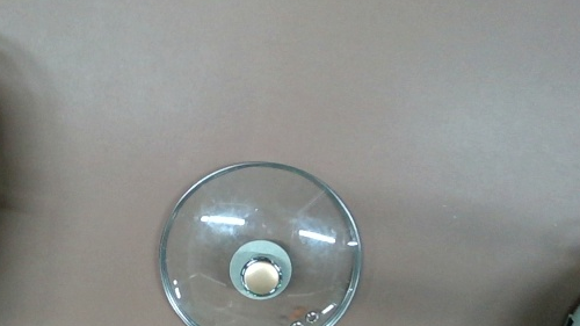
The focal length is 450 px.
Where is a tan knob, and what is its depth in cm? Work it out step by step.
Pixel: (262, 275)
Endpoints: (243, 277), (280, 277)
Size in the image = 280 - 243 = 37 px
Actual size ≈ 4.0 cm
Distance = focal length · actual size / size in the image = 450 · 4.0 / 37 = 48.6 cm
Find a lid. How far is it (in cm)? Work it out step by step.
Pixel: (262, 248)
Endpoints: (160, 258), (360, 258)
Size in the image = 360 - 160 = 200 px
Actual size ≈ 24.1 cm
Distance = focal length · actual size / size in the image = 450 · 24.1 / 200 = 54.2 cm
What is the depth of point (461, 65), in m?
0.493
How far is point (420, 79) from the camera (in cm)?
49.7
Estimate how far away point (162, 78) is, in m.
0.509
